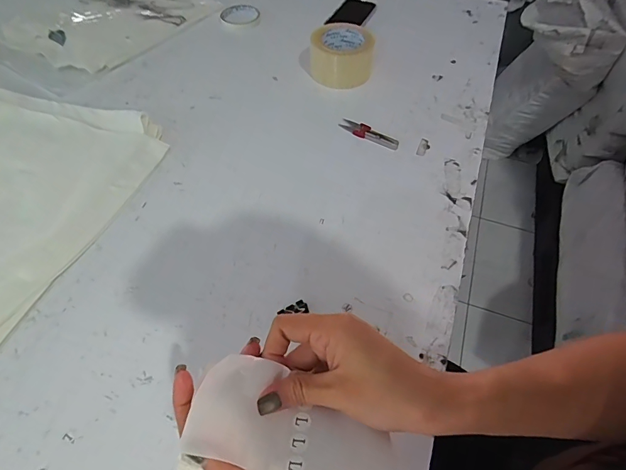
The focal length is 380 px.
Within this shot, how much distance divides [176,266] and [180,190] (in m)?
0.12

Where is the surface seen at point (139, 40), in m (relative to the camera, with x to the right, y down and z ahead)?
(-0.327, -0.366, 0.715)

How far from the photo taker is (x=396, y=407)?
0.24 meters

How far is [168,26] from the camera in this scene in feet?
2.44

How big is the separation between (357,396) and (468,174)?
1.400 ft

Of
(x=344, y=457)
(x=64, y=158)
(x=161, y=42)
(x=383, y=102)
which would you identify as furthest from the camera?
(x=161, y=42)

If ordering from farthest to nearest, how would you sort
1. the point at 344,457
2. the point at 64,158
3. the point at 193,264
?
the point at 64,158 → the point at 193,264 → the point at 344,457

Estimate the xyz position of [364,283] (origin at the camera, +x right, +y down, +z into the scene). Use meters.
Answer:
(0.062, 0.059, 0.460)

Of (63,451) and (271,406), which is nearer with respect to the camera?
(271,406)

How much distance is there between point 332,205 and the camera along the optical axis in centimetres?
52.2

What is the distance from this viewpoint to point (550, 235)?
1.42m

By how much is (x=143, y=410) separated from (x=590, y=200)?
52.49 inches

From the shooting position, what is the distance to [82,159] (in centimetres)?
54.8

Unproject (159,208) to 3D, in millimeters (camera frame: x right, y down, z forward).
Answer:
(-208, -36, 516)

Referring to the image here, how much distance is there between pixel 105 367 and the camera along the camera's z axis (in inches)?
15.59

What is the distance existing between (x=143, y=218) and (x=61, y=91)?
332 millimetres

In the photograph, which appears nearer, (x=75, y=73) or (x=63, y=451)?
(x=63, y=451)

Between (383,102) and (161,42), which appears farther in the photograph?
(161,42)

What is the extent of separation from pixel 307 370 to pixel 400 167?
1.259ft

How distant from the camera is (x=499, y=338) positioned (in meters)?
1.23

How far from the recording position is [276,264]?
0.47 metres

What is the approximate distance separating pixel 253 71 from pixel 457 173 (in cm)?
40.6

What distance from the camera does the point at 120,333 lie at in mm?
416
